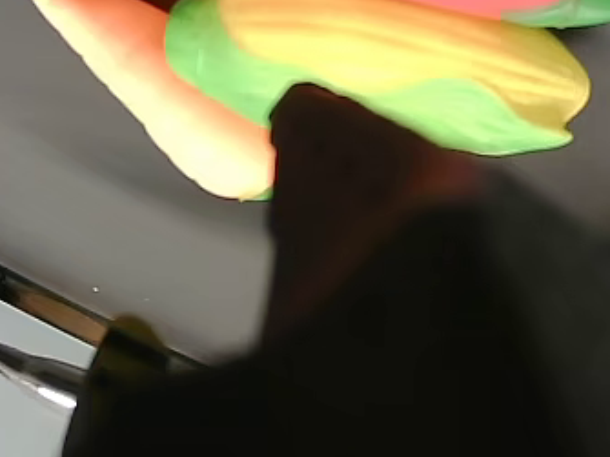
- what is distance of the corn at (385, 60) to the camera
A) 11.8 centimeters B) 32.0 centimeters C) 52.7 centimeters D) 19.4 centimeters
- D) 19.4 centimeters
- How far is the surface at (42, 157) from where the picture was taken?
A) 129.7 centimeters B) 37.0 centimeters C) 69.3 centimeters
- B) 37.0 centimeters
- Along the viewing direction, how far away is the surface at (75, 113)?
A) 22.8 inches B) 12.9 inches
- B) 12.9 inches
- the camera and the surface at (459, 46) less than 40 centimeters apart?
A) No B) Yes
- B) Yes
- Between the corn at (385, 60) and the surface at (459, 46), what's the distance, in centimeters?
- 1.9 centimeters.
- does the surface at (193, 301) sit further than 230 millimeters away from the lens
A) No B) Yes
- B) Yes
